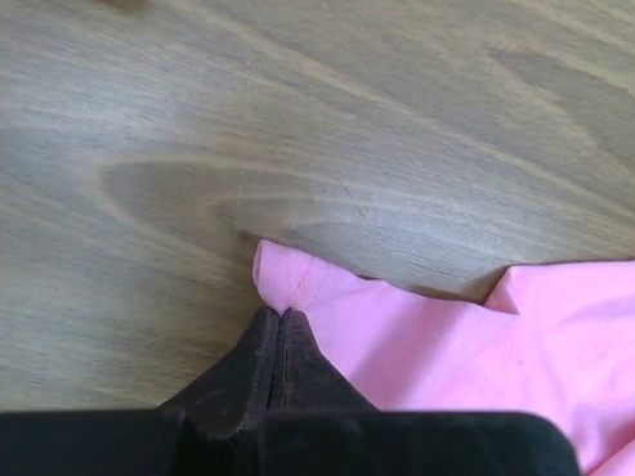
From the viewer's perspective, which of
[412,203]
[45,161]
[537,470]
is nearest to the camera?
[537,470]

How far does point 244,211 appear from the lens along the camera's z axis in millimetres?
155

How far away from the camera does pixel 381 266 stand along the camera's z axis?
0.549ft

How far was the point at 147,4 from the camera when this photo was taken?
0.465ft

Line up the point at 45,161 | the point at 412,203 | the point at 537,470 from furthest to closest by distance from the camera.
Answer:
the point at 412,203 > the point at 45,161 > the point at 537,470

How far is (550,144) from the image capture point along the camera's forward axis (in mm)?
176

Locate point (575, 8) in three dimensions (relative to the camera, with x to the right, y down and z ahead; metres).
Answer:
(0.085, -0.076, 0.172)

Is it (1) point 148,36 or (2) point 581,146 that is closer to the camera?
(1) point 148,36

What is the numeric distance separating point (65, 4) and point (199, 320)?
0.10 meters

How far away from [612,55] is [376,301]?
0.12 m

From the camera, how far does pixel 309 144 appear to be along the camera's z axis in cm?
15.7

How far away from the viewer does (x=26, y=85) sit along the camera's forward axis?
137mm

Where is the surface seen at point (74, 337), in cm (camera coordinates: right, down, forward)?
(-7.3, 3.0, 14.7)

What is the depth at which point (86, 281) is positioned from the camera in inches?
5.75

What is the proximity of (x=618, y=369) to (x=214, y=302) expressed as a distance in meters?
0.15

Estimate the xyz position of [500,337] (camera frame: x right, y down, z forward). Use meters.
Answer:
(0.064, 0.035, 0.175)

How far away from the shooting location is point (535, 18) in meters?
0.17

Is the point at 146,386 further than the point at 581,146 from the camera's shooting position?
No

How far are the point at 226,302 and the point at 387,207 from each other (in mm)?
60

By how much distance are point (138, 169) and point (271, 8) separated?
0.06 metres

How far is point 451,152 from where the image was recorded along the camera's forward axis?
0.552 feet

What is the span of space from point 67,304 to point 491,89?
149 millimetres

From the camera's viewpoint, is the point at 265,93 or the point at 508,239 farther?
the point at 508,239
